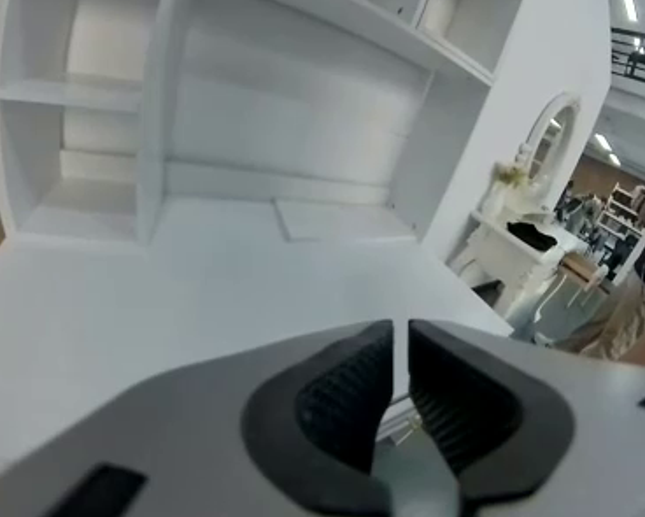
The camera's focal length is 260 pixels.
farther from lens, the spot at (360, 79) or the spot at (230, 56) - the spot at (360, 79)
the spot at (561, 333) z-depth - 1649 mm
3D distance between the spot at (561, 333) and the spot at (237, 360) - 2577 mm
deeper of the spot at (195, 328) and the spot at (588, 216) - the spot at (588, 216)
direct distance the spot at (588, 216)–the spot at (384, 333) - 6232 mm
